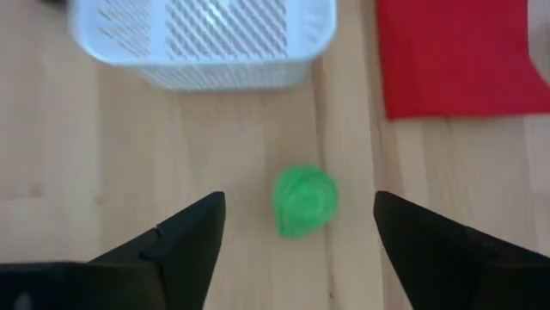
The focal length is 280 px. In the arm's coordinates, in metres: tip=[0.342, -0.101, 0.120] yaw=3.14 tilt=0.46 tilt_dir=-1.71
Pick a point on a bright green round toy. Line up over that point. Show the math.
Bright green round toy: pixel (305, 200)
Where the gripper would land: (283, 197)
Offset right in the image ≈ 0.016 m
Offset up in the image ≈ -0.002 m
Image right, in the arm's axes = (cos(yaw), sin(yaw)) = (cos(3.14), sin(3.14)) = (-1.000, 0.002)
Image up, in the arm's axes = (-sin(yaw), cos(yaw)) = (-0.002, -1.000)
Move = offset right × image right + offset up × image up = 0.016 × (-1.000, 0.002) + (-0.002) × (-0.002, -1.000) = (-0.016, 0.002) m
Goal = tip + move = (0.342, -0.101) + (-0.016, 0.002) = (0.326, -0.099) m
Length of the move = √((-0.016)² + 0.002²) = 0.016 m
Lined up already (within 0.02 m)? 0.016 < 0.02, so yes
